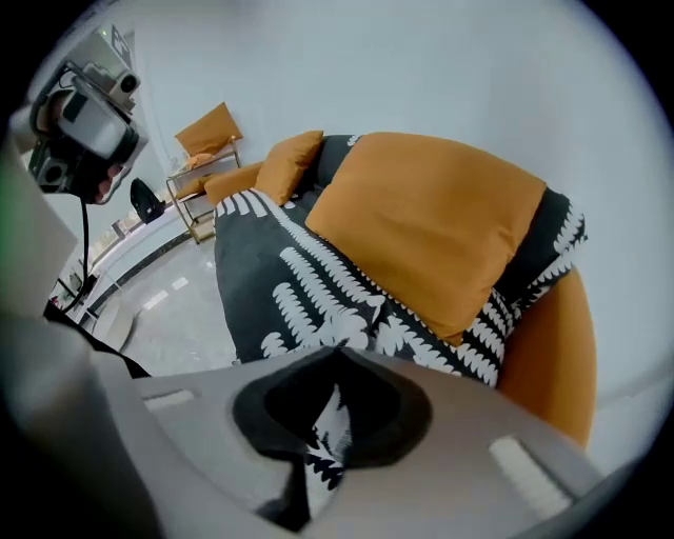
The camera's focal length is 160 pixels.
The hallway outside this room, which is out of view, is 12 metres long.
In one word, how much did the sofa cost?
Unknown
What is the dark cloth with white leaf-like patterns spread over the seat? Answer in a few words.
A blanket or sofa cover
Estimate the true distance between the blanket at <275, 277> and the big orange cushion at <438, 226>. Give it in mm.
approximately 389 millimeters
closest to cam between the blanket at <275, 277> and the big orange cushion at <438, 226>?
the big orange cushion
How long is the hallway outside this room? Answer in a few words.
12 metres
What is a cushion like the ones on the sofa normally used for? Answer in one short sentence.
It is used to make sitting or leaning back more comfortable.
